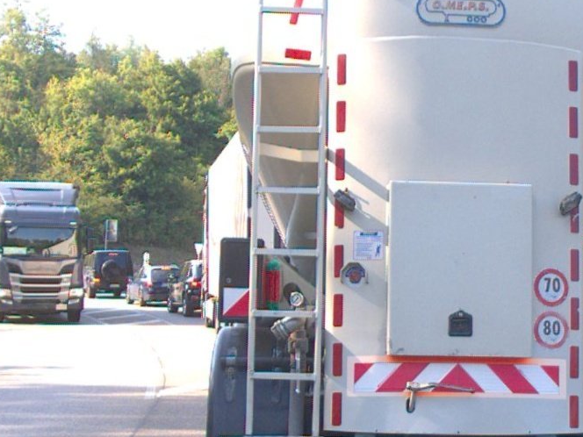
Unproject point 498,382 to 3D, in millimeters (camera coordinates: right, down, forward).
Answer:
(1030, 782, 7012)

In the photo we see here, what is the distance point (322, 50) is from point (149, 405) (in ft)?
33.2

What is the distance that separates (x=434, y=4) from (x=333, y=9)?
53 centimetres

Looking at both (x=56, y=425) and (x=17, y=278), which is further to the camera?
(x=17, y=278)

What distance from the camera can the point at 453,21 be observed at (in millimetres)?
7383

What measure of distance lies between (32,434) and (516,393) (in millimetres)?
8063

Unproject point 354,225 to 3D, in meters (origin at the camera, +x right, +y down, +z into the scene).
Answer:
(0.32, 0.03, 7.38)

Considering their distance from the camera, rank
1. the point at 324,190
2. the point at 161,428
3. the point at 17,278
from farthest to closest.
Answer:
the point at 17,278, the point at 161,428, the point at 324,190

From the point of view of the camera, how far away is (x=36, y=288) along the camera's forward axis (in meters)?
40.8

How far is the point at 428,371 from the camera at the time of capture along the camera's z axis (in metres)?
7.02

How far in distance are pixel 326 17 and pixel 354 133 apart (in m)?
0.60

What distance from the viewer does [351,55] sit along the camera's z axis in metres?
7.51

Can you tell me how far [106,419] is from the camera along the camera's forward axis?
15.5 metres

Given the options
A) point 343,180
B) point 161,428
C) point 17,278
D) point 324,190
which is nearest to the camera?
point 343,180

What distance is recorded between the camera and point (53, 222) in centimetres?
4106

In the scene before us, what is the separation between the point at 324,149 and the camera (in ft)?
25.8

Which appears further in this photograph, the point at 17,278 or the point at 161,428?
the point at 17,278

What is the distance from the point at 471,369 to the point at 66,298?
3471 centimetres

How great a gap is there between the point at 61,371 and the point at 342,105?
1669 cm

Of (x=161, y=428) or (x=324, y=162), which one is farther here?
(x=161, y=428)

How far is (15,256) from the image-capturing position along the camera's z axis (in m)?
40.7

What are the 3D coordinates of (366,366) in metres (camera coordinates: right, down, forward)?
(0.37, 0.71, 7.10)

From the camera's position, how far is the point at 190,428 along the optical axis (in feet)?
47.6
